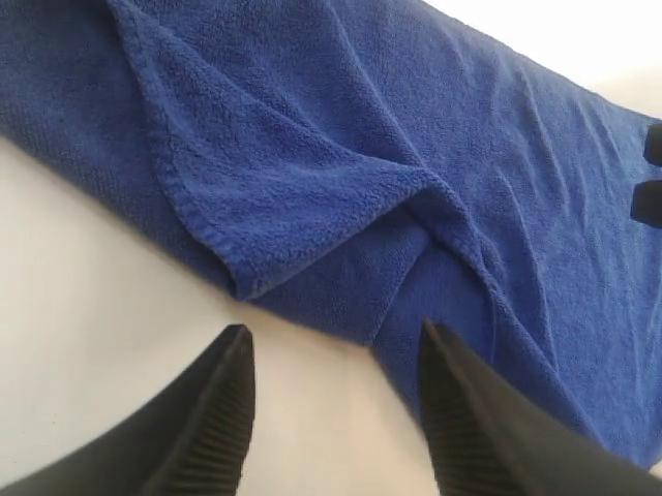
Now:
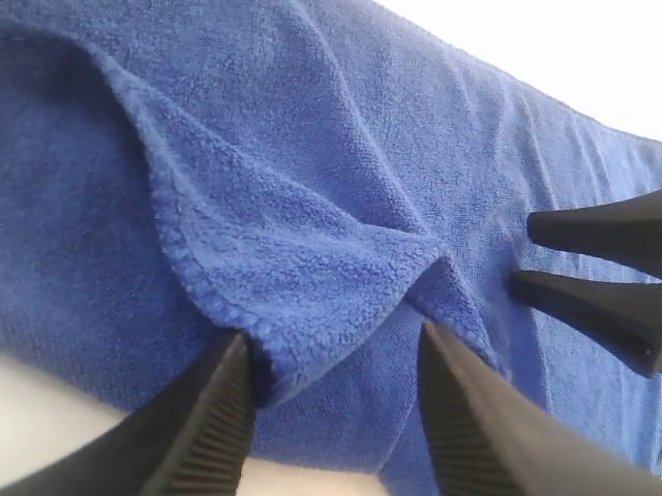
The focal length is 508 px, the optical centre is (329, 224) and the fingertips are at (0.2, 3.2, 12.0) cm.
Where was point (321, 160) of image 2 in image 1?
[323, 91]
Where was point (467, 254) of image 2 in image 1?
[464, 192]
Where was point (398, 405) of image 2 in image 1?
[387, 280]
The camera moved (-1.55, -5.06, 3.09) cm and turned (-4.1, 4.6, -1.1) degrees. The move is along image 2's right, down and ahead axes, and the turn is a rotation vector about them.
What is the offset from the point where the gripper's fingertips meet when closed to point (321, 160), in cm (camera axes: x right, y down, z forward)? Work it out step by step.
Same point in image 1: (323, 91)
Lens distortion: small
Corrected for the turn = (323, 91) rotated by (4.1, -4.6, 1.1) degrees = (284, 50)
Disparity in y = 50 - 160 = -110 px
Pixels from centre = 50 - 224 = -174 px
Depth = (focal length × move down - pixels from centre × move ahead) / disparity = (508 × (-5.06) - (-174) × 3.09) / (-110) = (-2570.48 - (-537.66)) / (-110) = -2032.82 / (-110) = 18.5 cm
Right of the camera = (x - centre x) × depth / focal length = (321 - 329) × 18.5 / 508 = -0.3 cm
Down from the camera = (y - centre y) × depth / focal length = (160 - 224) × 18.5 / 508 = -2.3 cm
From the fingertips = (right, down, depth) - fingertips = (-0.3, -2.3, 18.5) - (0.2, 3.2, 12.0) = (-0.5, -5.5, 6.5) cm
Between the fingers? no
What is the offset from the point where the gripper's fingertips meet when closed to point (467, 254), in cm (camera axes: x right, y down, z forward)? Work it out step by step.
Same point in image 1: (464, 192)
Lens distortion: small
Corrected for the turn = (464, 192) rotated by (4.1, -4.6, 1.1) degrees = (423, 158)
Disparity in y = 158 - 254 = -96 px
Pixels from centre = 158 - 224 = -66 px
Depth = (focal length × move down - pixels from centre × move ahead) / disparity = (508 × (-5.06) - (-66) × 3.09) / (-96) = (-2570.48 - (-203.94)) / (-96) = -2366.54 / (-96) = 24.7 cm
Right of the camera = (x - centre x) × depth / focal length = (467 - 329) × 24.7 / 508 = 6.7 cm
Down from the camera = (y - centre y) × depth / focal length = (254 - 224) × 24.7 / 508 = 1.5 cm
From the fingertips = (right, down, depth) - fingertips = (6.7, 1.5, 24.7) - (0.2, 3.2, 12.0) = (6.5, -1.7, 12.7) cm
Between the fingers? no
